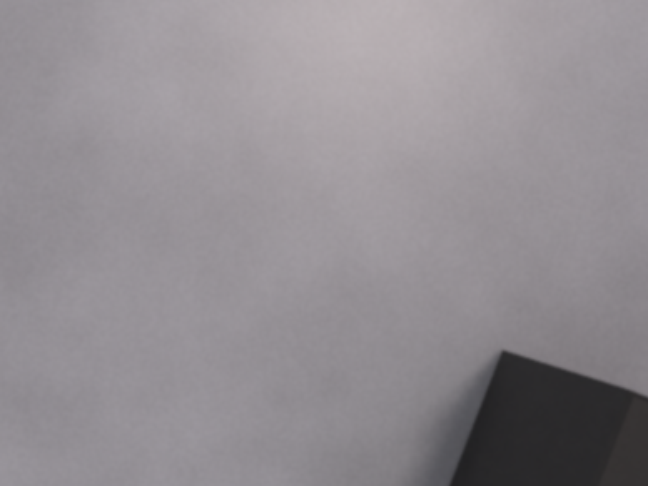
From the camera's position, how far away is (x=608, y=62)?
22.6 centimetres

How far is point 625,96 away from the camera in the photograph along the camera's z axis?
22.6 centimetres

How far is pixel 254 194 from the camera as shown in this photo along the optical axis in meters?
0.213

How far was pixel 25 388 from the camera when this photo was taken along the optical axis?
0.676ft

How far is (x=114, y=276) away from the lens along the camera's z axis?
209 millimetres

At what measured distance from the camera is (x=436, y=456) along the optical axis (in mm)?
221

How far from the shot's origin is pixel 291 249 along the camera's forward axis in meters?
0.215

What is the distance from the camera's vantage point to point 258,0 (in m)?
0.213
